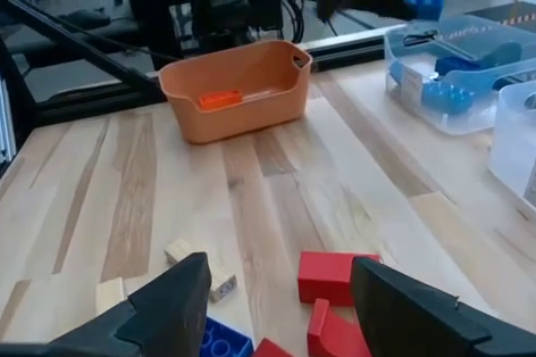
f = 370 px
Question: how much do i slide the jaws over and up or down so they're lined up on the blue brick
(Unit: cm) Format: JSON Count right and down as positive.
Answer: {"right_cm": -3.1, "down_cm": 12.7}

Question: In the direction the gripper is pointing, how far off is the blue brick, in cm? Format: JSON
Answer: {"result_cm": 11.2}

